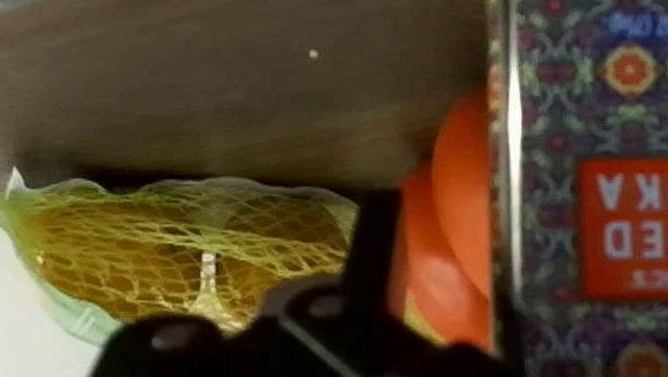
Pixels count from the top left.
distance from the topmost shelf @ <171, 58> to the point at <396, 95> in millimeters? Roughly is fine.
Taking depth into account, the topmost shelf @ <171, 58> and the point at <396, 95> are 52mm apart.
Calculate the distance from the point at <348, 172> to the point at <649, 152>. Use millimeters. Roughly is fine.
The point at <348, 172> and the point at <649, 152> are 170mm apart.
What is the depth value of the topmost shelf @ <171, 58> in millimeters? Roughly is fine.
The z-distance from the camera to the topmost shelf @ <171, 58> is 191mm.
the point at <291, 77> vs the point at <649, 152>, which is further away
Given the point at <291, 77> and the point at <649, 152>, the farther one from the lens is the point at <291, 77>.
What is the distance between the camera and the point at <328, 200> in millimeters? Roughly is fine.
Judging by eye, the point at <328, 200> is 312mm from the camera.
The point at <660, 27> and the point at <396, 95>: which of them is farther from the lens?
From the camera's viewpoint, the farther of the point at <660, 27> and the point at <396, 95> is the point at <396, 95>.
Depth to the point at <132, 121>, please. Use millimeters. Roughly is fine.
The image puts the point at <132, 121> at a depth of 240mm.
The point at <348, 172> is how far from the camera in millimeters? Roughly is fine.
The point at <348, 172> appears at a camera distance of 288mm.
